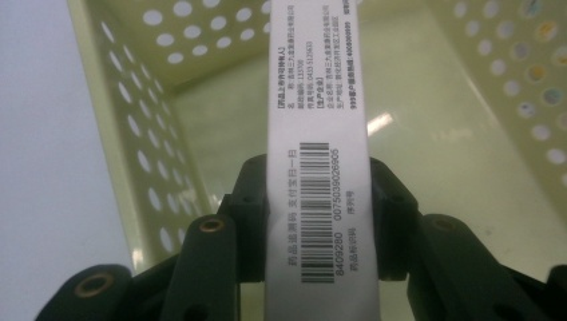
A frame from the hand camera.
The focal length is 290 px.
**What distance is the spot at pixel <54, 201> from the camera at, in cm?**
17.9

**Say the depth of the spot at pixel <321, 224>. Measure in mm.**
82

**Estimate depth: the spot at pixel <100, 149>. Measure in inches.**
7.4

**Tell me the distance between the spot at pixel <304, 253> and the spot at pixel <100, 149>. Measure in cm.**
16.7

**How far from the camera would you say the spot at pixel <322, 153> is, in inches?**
3.5

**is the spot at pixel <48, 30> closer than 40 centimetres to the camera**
Yes.

